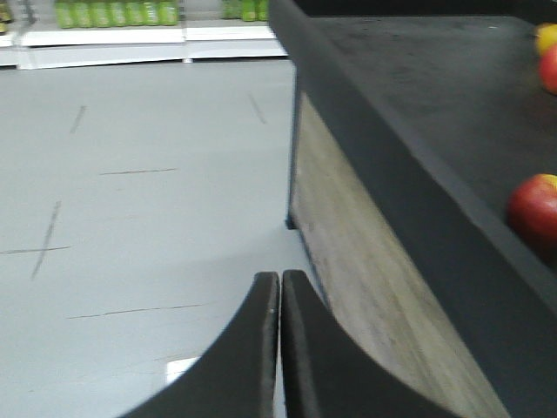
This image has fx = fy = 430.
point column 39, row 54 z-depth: 8.3 feet.
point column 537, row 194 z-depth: 1.4 feet.
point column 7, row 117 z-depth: 6.9 feet.
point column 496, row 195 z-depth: 1.8 feet.
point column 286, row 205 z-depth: 5.4 feet.
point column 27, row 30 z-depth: 8.6 feet.
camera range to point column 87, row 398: 3.3 feet.
